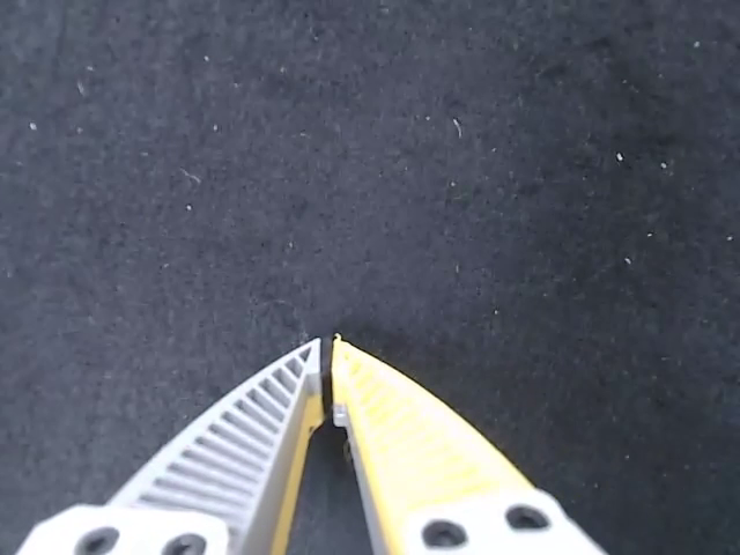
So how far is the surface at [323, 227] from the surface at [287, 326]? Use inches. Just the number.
1.0
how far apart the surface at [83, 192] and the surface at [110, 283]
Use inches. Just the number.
0.9
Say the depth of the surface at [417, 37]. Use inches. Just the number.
5.3
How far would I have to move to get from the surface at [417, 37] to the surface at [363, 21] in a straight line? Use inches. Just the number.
0.6
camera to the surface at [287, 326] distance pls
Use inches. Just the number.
5.1
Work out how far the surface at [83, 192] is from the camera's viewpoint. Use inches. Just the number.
5.0
